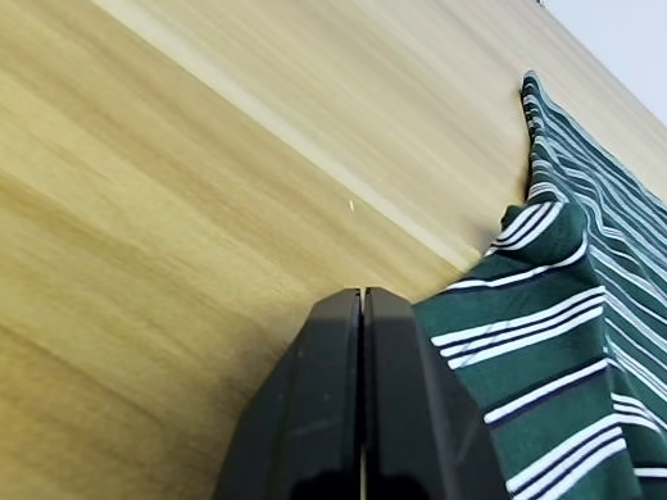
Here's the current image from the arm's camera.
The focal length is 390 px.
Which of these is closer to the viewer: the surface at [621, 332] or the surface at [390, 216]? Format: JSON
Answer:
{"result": "surface at [390, 216]"}
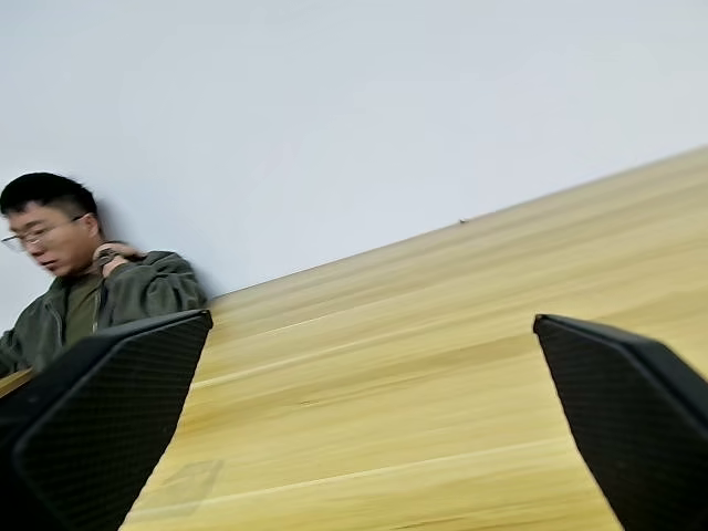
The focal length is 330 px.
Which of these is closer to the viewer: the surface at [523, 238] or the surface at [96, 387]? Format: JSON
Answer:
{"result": "surface at [96, 387]"}
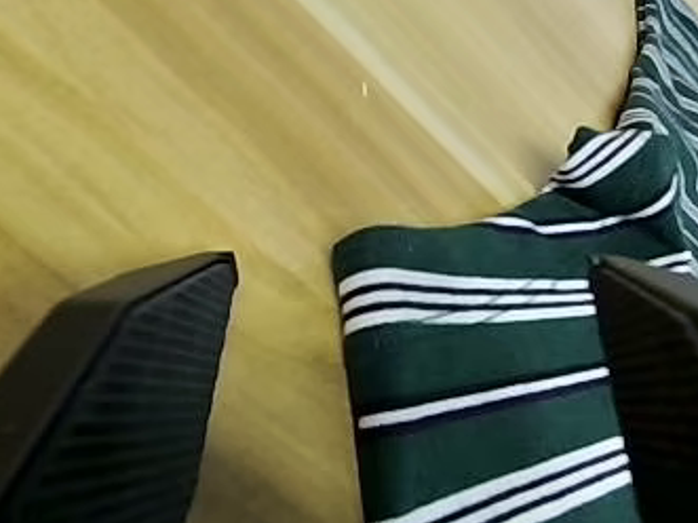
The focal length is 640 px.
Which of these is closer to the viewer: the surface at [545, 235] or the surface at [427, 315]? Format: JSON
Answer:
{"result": "surface at [427, 315]"}
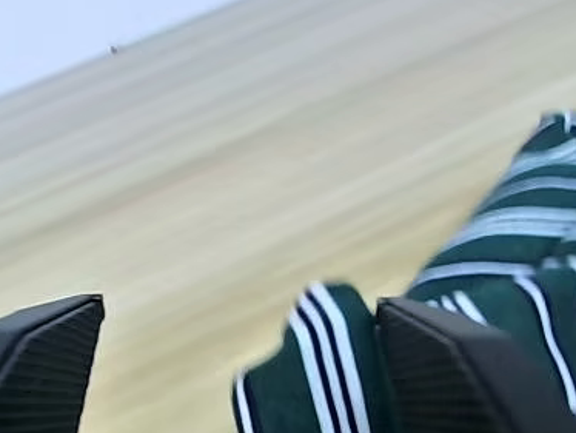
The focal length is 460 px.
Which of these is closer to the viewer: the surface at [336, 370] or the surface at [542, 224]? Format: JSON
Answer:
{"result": "surface at [336, 370]"}
